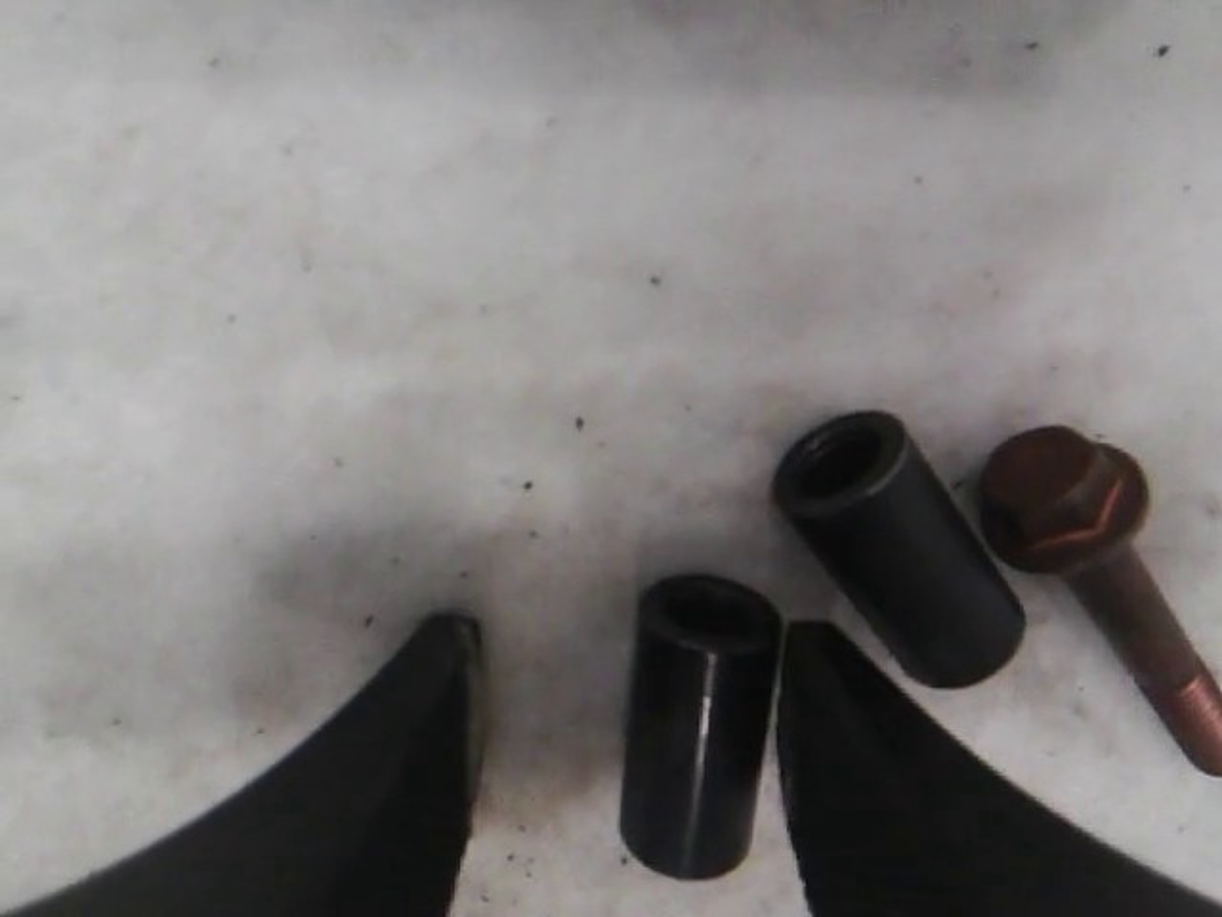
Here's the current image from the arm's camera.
How broad is the black sleeve near (699, 726), in centimetres? Just the number.

1.6

If you measured the black sleeve near (699, 726) with a tape, what would you get along its longest side, in centimetres? Just the number.

3.5

